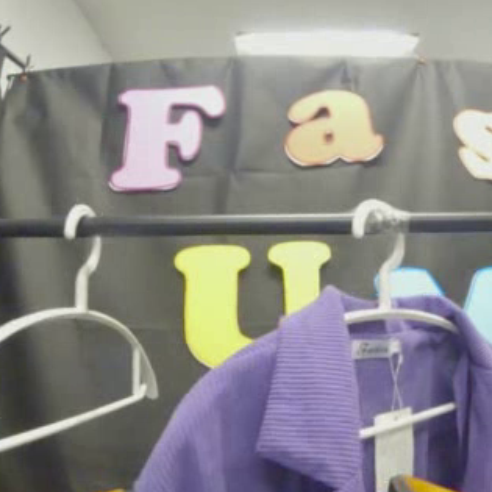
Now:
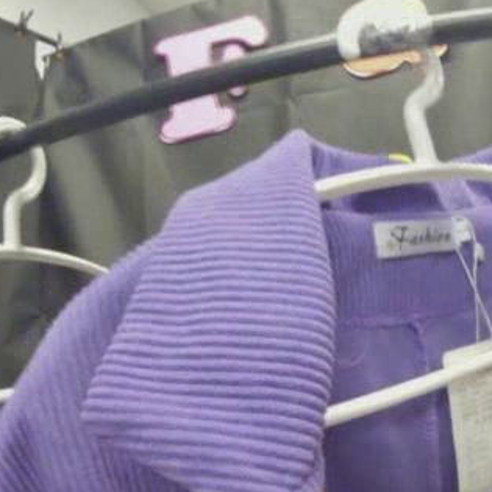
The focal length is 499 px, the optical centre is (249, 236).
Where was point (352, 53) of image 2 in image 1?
[359, 232]
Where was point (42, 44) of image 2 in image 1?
[10, 62]
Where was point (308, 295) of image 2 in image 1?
[347, 386]
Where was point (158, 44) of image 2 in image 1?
[123, 93]
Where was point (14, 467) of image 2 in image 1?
[179, 466]
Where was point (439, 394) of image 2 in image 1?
[369, 439]
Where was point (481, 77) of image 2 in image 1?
[404, 184]
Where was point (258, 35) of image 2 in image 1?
[217, 106]
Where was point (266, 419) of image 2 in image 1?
[342, 447]
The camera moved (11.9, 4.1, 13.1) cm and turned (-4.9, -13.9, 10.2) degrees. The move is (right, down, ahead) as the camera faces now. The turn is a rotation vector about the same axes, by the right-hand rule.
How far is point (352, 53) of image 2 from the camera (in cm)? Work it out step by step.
Match in image 1: (359, 232)
Lens distortion: too large to triangulate
Depth ≈ 21.7 cm
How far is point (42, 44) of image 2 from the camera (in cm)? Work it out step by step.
Match in image 1: (10, 62)
Lens distortion: too large to triangulate
Depth ≈ 138.0 cm
